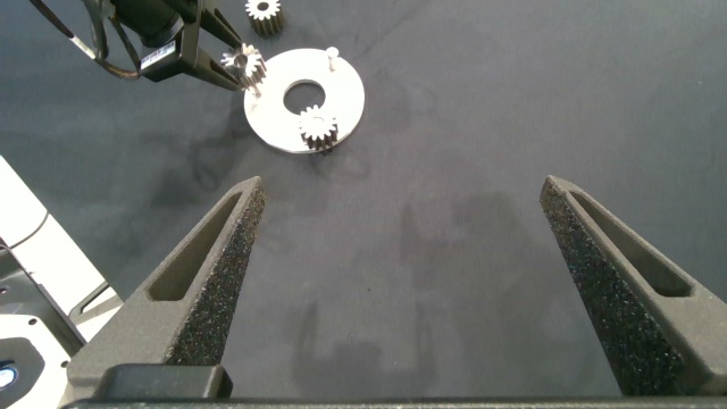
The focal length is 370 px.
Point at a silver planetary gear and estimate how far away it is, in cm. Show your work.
Position in the image: (243, 61)
Endpoints: (236, 75), (259, 52)
Size in pixels = √((259 − 236)² + (75 − 52)²) = 33 px
Actual size ≈ 3.6 cm
Distance = focal length × actual size / size in pixels = 370 × 3.6 / 33 = 40.4 cm
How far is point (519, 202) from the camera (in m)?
0.39
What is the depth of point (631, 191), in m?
0.40
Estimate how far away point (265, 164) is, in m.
0.41
